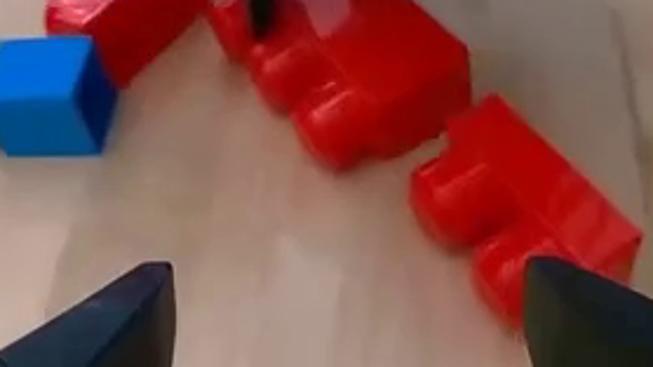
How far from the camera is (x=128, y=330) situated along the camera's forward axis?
83 mm

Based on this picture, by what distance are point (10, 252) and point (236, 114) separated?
9.5 cm

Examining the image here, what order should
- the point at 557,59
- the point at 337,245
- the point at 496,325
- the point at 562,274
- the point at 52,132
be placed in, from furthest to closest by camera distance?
the point at 557,59 > the point at 52,132 > the point at 337,245 > the point at 496,325 > the point at 562,274

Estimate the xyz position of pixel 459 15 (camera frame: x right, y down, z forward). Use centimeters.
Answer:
(5.3, -6.8, 31.0)

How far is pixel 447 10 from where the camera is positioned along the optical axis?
31.3 cm

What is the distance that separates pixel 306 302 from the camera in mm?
234

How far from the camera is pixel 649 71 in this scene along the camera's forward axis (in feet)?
0.928

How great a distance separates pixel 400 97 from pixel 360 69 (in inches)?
0.67

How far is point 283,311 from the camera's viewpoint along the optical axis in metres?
0.233

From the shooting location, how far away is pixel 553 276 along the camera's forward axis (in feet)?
0.327

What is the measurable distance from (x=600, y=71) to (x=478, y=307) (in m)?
0.110

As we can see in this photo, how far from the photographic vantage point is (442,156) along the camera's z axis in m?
0.234

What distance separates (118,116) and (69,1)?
0.160 ft

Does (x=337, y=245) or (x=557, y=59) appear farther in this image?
(x=557, y=59)

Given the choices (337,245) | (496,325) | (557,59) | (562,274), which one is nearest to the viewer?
(562,274)

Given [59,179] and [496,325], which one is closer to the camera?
[496,325]

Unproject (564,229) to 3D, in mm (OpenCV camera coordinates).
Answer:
(64, 12, 210)

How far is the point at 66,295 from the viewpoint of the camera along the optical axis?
242mm

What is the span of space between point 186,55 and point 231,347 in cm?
13.3

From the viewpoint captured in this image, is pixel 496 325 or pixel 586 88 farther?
pixel 586 88

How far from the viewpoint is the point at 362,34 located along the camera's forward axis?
0.264 metres

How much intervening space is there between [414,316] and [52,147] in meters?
0.144

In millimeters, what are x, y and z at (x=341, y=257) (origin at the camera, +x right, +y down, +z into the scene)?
(4, 23, 244)
